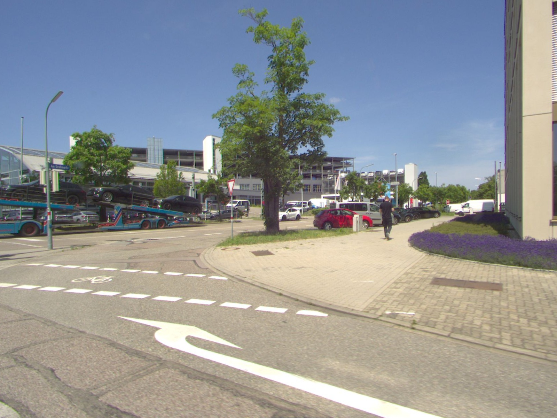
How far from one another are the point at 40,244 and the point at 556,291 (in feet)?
64.8

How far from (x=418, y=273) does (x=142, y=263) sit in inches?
310

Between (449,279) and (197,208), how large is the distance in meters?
27.2

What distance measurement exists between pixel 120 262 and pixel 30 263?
2582 millimetres

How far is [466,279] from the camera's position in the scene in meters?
7.01

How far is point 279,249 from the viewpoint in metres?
13.0

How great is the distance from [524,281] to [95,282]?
9.12 meters

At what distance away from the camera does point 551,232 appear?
10.4 metres

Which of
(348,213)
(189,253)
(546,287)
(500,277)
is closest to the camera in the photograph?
(546,287)

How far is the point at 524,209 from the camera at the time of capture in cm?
1305

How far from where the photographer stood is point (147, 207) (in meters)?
27.6

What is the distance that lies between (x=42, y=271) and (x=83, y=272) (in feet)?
4.07

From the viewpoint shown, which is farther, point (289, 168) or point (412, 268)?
point (289, 168)

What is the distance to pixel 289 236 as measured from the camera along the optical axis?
654 inches

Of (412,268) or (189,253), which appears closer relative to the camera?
(412,268)

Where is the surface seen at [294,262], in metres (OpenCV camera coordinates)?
(0.48, 1.52, 10.07)

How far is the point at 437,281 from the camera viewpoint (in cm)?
694

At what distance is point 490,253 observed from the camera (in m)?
8.36

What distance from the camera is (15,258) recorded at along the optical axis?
1187cm

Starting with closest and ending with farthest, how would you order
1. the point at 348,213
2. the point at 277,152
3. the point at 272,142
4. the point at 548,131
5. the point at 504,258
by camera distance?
the point at 504,258 < the point at 548,131 < the point at 272,142 < the point at 277,152 < the point at 348,213

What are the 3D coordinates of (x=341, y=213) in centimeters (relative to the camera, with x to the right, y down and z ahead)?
(424, 24, 2271)

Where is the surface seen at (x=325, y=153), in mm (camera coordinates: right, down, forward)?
(2638, -2990, 18977)

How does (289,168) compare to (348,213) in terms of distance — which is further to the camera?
(348,213)
